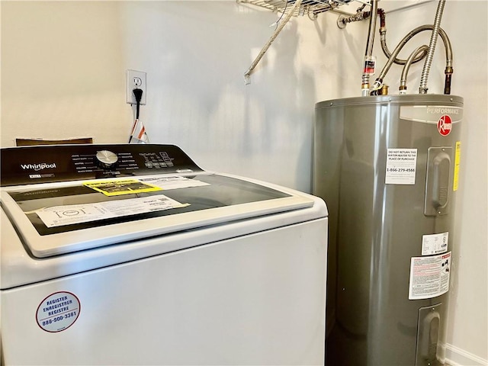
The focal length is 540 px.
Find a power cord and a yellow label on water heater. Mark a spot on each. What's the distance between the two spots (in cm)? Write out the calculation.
Power cord: pixel (138, 100), depth: about 179.0 cm
Yellow label on water heater: pixel (457, 165), depth: about 192.0 cm
Difference across the image: about 113.0 cm
Depth difference = 192.0 - 179.0 = 13.0 cm
Straight-line distance = sqrt(difference across the image^2 + depth difference^2) = sqrt(113.0^2 + 13.0^2) = 113.7 cm
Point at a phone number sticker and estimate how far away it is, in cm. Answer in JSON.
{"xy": [58, 312], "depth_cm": 106.9}
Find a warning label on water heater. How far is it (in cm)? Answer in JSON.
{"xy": [429, 276], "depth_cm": 189.9}
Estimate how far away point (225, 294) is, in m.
1.250
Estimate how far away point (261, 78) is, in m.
2.107
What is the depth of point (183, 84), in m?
1.894
